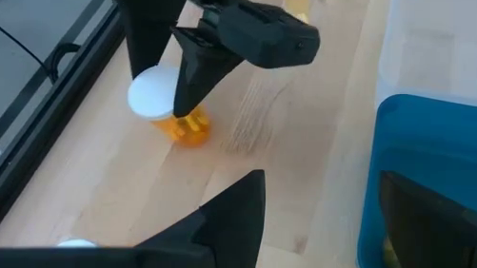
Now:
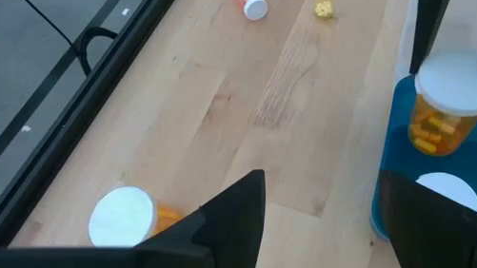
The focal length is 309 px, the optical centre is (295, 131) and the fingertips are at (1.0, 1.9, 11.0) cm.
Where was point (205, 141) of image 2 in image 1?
[173, 174]
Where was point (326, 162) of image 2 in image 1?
[306, 191]
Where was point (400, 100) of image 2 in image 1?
[387, 119]
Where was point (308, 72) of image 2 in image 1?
[284, 91]
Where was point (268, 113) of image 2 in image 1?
[242, 138]
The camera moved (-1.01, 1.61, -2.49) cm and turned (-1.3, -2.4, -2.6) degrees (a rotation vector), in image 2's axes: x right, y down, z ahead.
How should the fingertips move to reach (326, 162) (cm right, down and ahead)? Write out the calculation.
In image 1: (306, 191)
Lens distortion: small
With the camera's turn undone = (306, 191) rotated by (1.3, 2.4, 2.6) degrees = (316, 185)
Disparity in y = 185 − 162 = 23 px
Pixels from centre = 185 − 131 = 54 px
Depth = (focal length × move down − pixels from centre × move ahead) / disparity = (309 × 1.61 − 54 × (-2.49)) / 23 = (497.49 − (-134.46)) / 23 = 631.95 / 23 = 27.5 cm
Right of the camera = (x − centre x) × depth / focal length = (326 − 295) × 27.5 / 309 = 2.8 cm
Down from the camera = (y − centre y) × depth / focal length = (162 − 131) × 27.5 / 309 = 2.8 cm
Offset = (right, down, depth) − fingertips = (2.8, 2.8, 27.5) − (1.0, 1.9, 11.0) = (1.8, 0.9, 16.5) cm
Between the fingers? no
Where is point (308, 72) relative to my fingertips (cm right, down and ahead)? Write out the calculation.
In image 1: (284, 91)
Lens distortion: small
With the camera's turn undone = (284, 91) rotated by (1.3, 2.4, 2.6) degrees = (299, 84)
Disparity in y = 84 − 72 = 12 px
Pixels from centre = 84 − 131 = -47 px
Depth = (focal length × move down − pixels from centre × move ahead) / disparity = (309 × 1.61 − (-47) × (-2.49)) / 12 = (497.49 − 117.03) / 12 = 380.46 / 12 = 31.7 cm
Right of the camera = (x − centre x) × depth / focal length = (308 − 295) × 31.7 / 309 = 1.3 cm
Down from the camera = (y − centre y) × depth / focal length = (72 − 131) × 31.7 / 309 = -6.1 cm
Offset = (right, down, depth) − fingertips = (1.3, -6.1, 31.7) − (1.0, 1.9, 11.0) = (0.3, -8.0, 20.7) cm
Between the fingers? no
